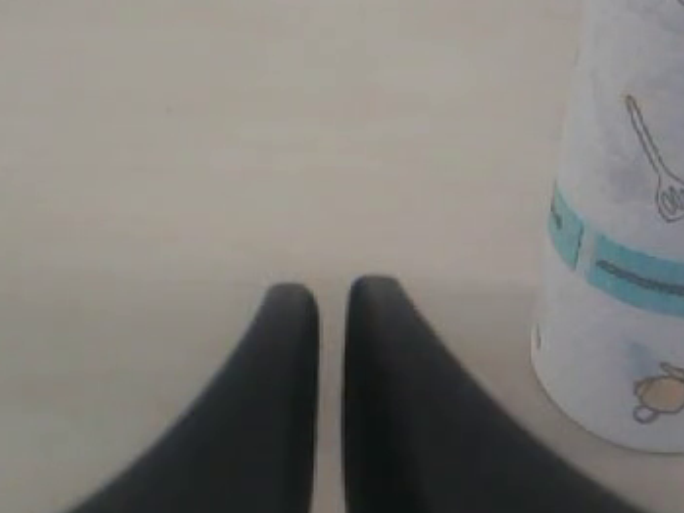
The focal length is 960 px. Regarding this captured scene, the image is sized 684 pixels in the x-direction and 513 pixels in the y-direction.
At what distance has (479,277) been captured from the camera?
1.326 feet

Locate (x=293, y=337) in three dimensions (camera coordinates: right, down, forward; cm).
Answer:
(-0.5, 0.8, 10.0)

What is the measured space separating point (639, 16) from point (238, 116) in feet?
0.91

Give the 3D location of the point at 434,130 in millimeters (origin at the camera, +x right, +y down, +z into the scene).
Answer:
(47, -65, 492)

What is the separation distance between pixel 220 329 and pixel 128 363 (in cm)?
3.7

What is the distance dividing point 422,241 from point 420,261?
0.01 meters

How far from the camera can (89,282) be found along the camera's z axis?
396mm

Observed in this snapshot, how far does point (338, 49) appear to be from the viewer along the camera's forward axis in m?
0.56

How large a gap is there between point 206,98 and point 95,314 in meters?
0.17

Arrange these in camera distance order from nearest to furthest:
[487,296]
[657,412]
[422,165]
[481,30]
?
[657,412] < [487,296] < [422,165] < [481,30]

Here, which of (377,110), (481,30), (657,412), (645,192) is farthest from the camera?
(481,30)

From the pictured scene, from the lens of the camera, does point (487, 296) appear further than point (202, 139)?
No

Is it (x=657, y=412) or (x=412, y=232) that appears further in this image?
(x=412, y=232)

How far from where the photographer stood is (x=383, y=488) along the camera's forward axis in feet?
0.27

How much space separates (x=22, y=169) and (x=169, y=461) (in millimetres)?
408

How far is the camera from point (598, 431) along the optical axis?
0.34 m

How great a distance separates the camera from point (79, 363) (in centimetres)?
36.3

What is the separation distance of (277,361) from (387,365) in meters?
0.01

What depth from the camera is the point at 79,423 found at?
341 millimetres

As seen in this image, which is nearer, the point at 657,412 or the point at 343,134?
the point at 657,412

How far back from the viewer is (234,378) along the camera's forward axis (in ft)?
0.30

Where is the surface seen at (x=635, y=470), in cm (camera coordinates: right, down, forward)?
(9.7, 7.0, 33.2)

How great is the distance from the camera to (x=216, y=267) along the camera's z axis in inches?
15.97
